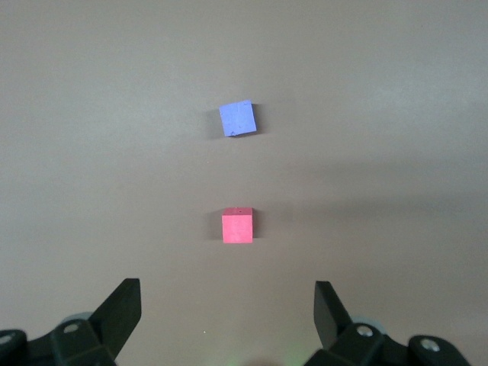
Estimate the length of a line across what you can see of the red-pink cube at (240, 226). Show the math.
Actual size ≈ 6.1 cm
Edge pixels: (222, 226), (252, 226)
Size in pixels = 252 − 222 = 30 px
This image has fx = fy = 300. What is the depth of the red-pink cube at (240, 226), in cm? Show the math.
Distance from the camera = focal length × actual size / size in pixels = 300 × 6.1 / 30 = 61.0 cm
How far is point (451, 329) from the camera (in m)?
0.68
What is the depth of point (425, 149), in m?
0.62
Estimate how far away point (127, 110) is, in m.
0.62
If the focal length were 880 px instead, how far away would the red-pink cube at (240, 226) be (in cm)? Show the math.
Distance from the camera = focal length × actual size / size in pixels = 880 × 6.1 / 30 = 178.9 cm
